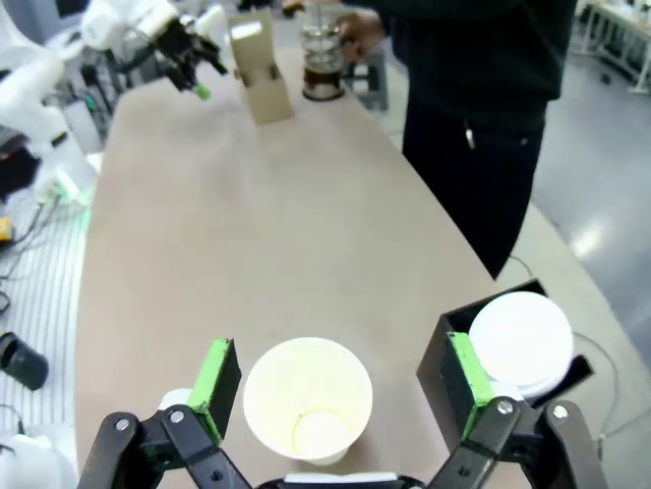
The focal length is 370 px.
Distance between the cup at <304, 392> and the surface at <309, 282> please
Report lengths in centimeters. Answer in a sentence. The estimated distance from the surface at <309, 282> to the cup at <304, 392> is 20.6 cm.
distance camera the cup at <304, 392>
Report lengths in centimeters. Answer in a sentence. The z-distance from the camera to the cup at <304, 392> is 30.3 cm.
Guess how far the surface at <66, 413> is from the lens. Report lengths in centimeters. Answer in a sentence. In camera coordinates, the surface at <66, 413> has a depth of 51.6 cm.
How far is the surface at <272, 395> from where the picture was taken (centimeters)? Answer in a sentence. Along the camera's viewing axis, the surface at <272, 395> is 27.1 cm out.
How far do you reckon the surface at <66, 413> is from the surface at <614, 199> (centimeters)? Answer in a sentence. Taking depth into account, the surface at <66, 413> and the surface at <614, 199> are 268.1 cm apart.
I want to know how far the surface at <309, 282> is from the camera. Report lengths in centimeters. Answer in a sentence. The depth at the surface at <309, 282> is 49.4 cm.
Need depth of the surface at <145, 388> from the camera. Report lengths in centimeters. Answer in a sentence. The image puts the surface at <145, 388> at a depth of 40.5 cm.
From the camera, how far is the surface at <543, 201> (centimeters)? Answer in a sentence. In this image, the depth of the surface at <543, 201> is roughly 180.0 cm.
